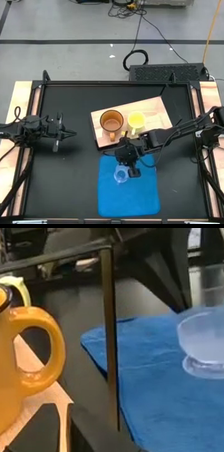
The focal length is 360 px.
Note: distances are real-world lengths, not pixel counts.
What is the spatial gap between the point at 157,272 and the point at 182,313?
1.79 inches

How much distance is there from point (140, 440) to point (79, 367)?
13.9 centimetres

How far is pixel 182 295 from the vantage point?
1.060 ft

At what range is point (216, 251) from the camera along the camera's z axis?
0.730m

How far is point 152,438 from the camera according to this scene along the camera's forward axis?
30.8cm

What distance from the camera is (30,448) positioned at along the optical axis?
0.072 metres

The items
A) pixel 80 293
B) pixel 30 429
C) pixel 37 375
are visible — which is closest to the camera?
pixel 30 429

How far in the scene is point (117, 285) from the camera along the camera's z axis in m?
0.668

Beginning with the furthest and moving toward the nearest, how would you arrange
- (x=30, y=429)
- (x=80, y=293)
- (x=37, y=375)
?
(x=80, y=293) > (x=37, y=375) > (x=30, y=429)

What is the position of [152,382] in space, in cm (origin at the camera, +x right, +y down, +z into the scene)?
(3.8, 4.3, 37.9)

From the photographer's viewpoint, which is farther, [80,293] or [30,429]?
[80,293]

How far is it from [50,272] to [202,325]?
0.419m

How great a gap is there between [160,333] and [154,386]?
0.388ft

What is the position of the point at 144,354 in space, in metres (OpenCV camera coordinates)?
(0.034, 0.017, 0.433)

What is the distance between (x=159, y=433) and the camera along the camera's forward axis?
0.312 metres

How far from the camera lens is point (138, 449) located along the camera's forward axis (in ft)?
0.252

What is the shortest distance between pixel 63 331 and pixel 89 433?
43.5 cm

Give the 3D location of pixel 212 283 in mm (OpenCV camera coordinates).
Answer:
(86, -50, 354)

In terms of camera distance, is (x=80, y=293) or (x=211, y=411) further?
(x=80, y=293)

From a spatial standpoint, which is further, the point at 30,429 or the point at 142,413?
the point at 142,413

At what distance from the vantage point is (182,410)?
13.41 inches

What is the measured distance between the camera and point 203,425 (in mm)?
321

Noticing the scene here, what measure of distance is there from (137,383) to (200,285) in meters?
0.109
